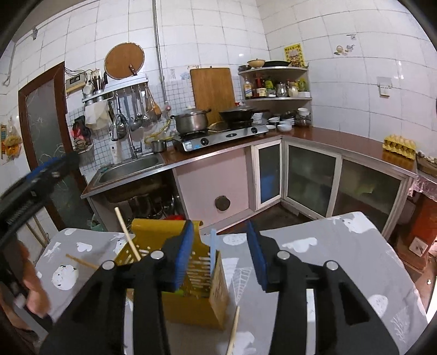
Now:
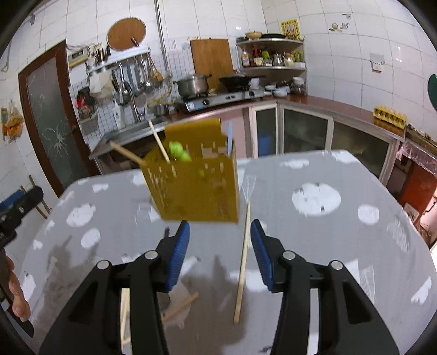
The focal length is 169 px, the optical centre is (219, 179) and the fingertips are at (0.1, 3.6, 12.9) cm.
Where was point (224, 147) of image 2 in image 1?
[206, 257]
